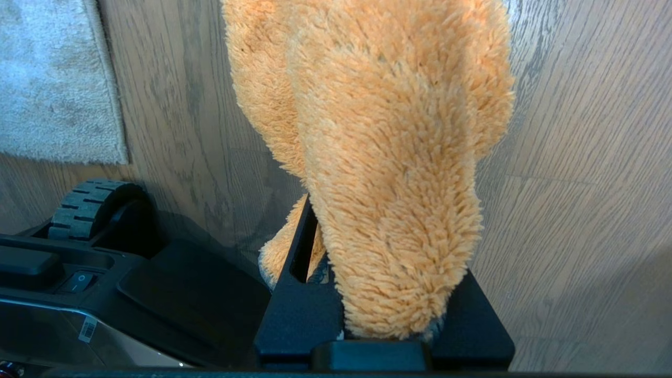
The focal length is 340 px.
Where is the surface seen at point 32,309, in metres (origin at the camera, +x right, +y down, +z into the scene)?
(-0.286, 0.113, 0.313)

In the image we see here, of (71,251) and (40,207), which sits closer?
(71,251)

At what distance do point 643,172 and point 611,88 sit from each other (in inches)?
5.25

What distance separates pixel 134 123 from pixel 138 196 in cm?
10.4

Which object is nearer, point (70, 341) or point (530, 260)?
point (70, 341)

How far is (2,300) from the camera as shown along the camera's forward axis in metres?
0.312

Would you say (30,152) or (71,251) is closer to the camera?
(71,251)

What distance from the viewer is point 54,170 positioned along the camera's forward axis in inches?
19.69

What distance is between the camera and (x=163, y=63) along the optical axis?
0.413 metres

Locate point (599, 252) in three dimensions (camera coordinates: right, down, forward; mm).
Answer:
(387, 93, 488)

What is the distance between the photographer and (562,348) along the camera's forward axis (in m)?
0.584

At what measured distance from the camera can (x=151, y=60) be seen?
1.356 ft

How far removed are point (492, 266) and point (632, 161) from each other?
0.730 ft

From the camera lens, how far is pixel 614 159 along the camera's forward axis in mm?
417

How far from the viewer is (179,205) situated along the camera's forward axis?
1.675ft

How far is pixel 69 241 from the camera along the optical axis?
0.388 meters

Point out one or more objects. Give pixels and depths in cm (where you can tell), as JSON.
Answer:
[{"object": "floor", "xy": [578, 157], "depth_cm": 41.7}, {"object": "wheel", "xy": [83, 207], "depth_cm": 40.6}, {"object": "cloth", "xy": [388, 157]}]
